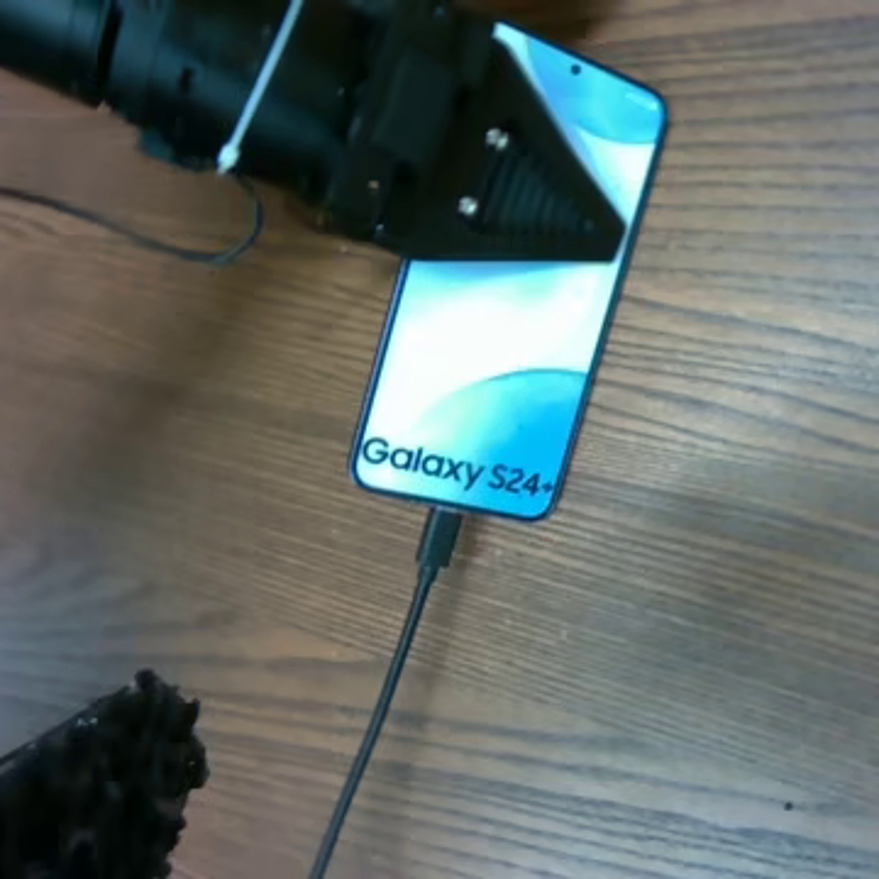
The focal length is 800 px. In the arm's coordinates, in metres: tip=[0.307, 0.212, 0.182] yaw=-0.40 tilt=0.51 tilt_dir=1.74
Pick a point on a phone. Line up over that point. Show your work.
Phone: pixel (499, 325)
Going straight down, the gripper lands at: (722, 535)
Error right in the picture ≈ -0.072 m
Error up in the picture ≈ 0.073 m
Picture right, in the arm's axes = (cos(yaw), sin(yaw)) = (cos(-0.40), sin(-0.40)) = (0.921, -0.389)
Picture up, in the arm's axes = (-sin(yaw), cos(yaw)) = (0.389, 0.921)
Move = error right × picture right + error up × picture up = -0.072 × (0.921, -0.389) + 0.073 × (0.389, 0.921) = (-0.038, 0.095) m
Target = tip + move = (0.307, 0.212) + (-0.038, 0.095) = (0.269, 0.307) m
Length of the move = √((-0.038)² + 0.095²) = 0.102 m
Lined up to begin with (within 0.02 m)? 0.102 ≥ 0.02, so no
